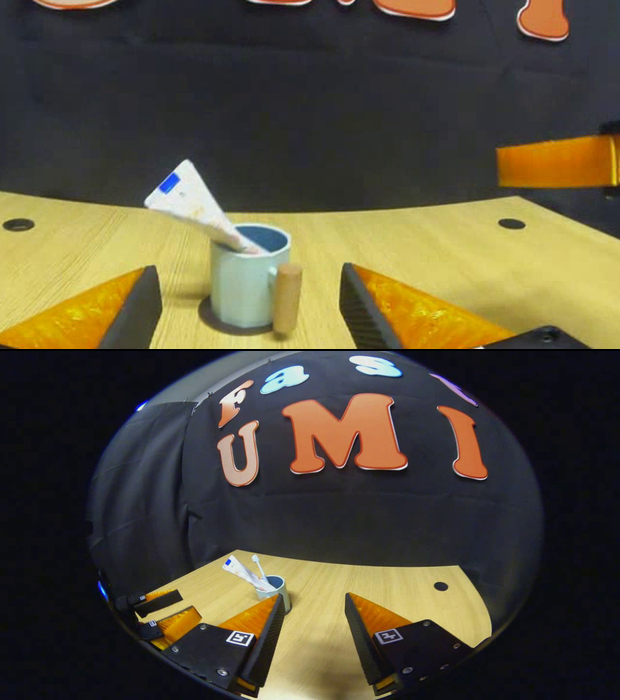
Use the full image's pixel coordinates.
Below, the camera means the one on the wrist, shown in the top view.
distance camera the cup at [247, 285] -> approx. 350 mm
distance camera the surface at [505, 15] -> approx. 619 mm
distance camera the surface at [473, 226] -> approx. 678 mm
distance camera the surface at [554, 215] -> approx. 719 mm
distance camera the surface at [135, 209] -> approx. 652 mm
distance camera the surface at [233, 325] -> approx. 377 mm
